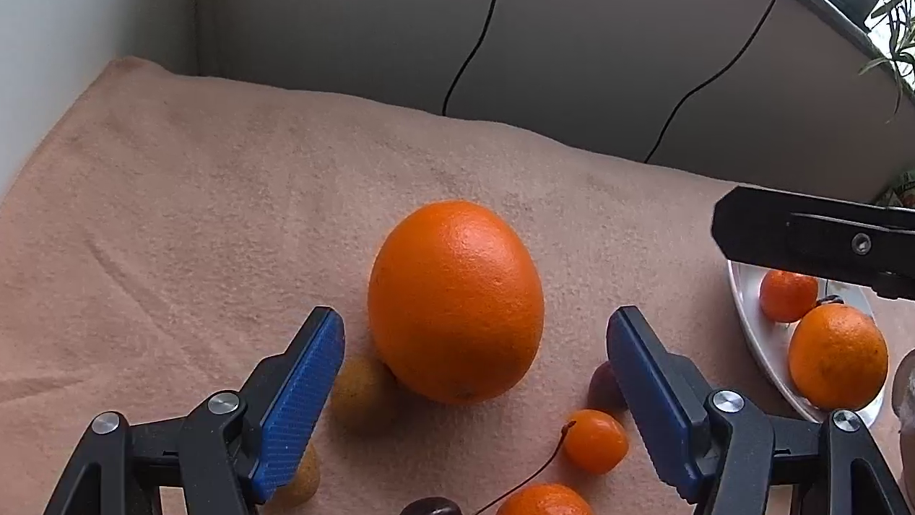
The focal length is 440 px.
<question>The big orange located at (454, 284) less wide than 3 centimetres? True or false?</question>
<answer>false</answer>
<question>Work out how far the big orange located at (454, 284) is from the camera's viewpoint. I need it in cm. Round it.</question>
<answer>13 centimetres</answer>
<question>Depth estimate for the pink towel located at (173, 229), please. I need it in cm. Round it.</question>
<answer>17 centimetres</answer>
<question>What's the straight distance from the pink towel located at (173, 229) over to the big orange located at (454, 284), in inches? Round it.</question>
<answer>5 inches</answer>
